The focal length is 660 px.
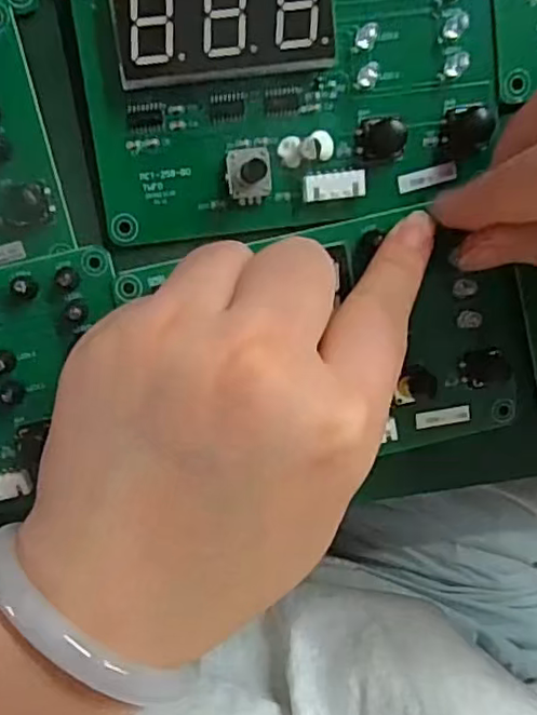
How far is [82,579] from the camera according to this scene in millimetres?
147

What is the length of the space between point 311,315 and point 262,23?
3.55 inches

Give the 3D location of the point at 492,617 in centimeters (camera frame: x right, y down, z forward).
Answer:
(14.1, 16.4, 41.2)

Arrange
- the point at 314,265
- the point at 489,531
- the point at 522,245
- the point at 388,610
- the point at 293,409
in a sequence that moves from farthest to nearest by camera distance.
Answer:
1. the point at 489,531
2. the point at 388,610
3. the point at 522,245
4. the point at 314,265
5. the point at 293,409

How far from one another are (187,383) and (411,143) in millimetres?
116

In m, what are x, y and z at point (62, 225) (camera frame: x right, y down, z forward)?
(-0.063, -0.040, 0.201)

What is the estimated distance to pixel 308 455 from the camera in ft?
0.460

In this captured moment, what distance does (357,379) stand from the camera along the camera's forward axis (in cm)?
14.9

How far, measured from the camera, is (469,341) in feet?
0.721

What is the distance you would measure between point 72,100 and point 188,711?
208mm

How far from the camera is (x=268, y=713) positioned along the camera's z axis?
0.251m

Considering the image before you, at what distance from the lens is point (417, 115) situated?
208mm

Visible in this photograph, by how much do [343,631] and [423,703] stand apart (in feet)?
0.158

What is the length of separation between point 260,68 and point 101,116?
48 mm

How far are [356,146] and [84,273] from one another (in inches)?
3.56

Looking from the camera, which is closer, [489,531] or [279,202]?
[279,202]

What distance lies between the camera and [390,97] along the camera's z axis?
206mm

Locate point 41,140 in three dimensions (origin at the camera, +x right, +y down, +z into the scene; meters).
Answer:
(-0.067, -0.063, 0.197)

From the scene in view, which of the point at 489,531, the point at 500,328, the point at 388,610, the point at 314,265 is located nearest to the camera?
the point at 314,265

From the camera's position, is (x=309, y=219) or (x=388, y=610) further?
(x=388, y=610)

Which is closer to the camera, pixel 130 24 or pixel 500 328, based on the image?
pixel 130 24

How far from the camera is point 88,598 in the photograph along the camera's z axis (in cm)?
14.7

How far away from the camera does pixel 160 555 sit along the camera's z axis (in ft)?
0.475
